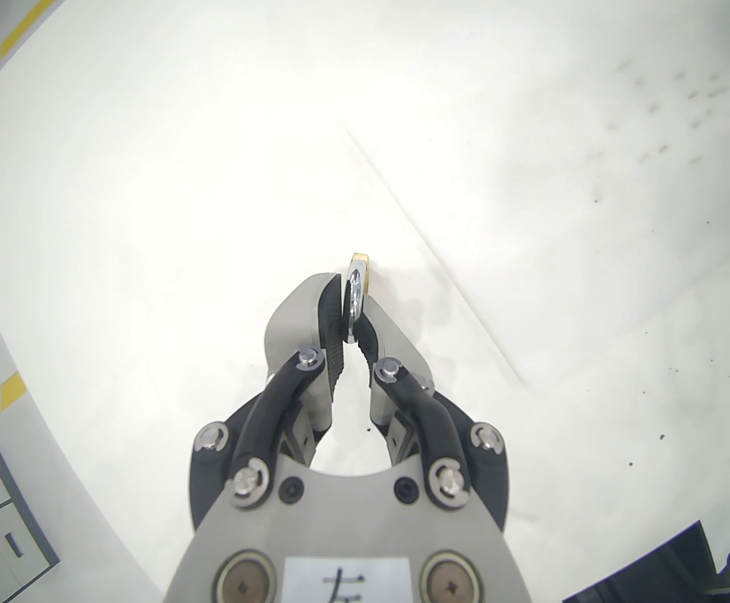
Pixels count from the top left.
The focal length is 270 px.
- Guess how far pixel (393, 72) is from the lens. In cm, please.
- ~15.6cm
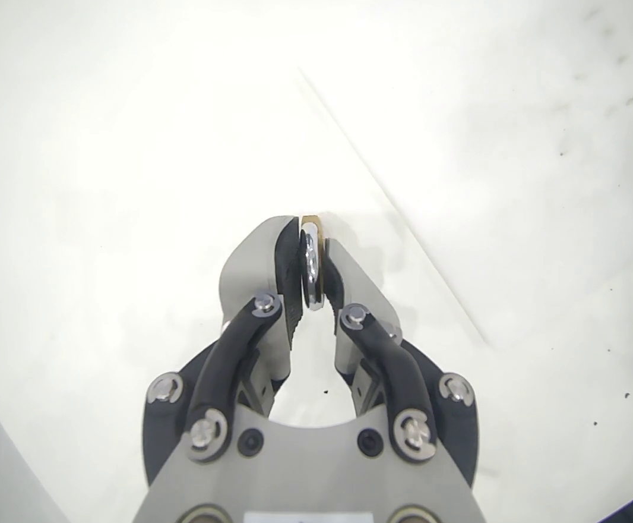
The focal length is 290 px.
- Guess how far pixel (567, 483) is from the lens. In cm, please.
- ~17.8cm
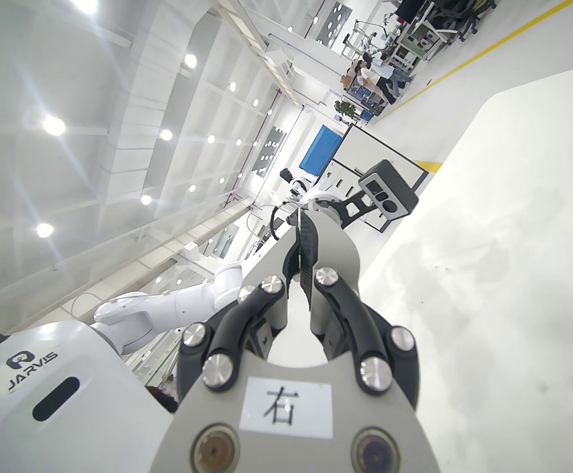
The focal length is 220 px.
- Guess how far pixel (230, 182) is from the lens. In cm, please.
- ~592.1cm
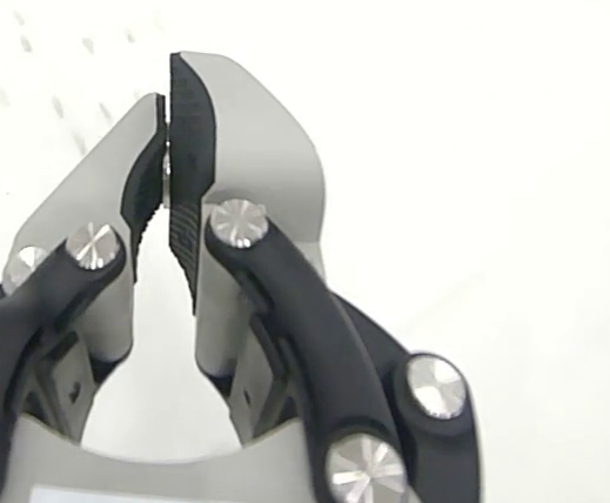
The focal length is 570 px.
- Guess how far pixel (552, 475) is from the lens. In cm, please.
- ~22.8cm
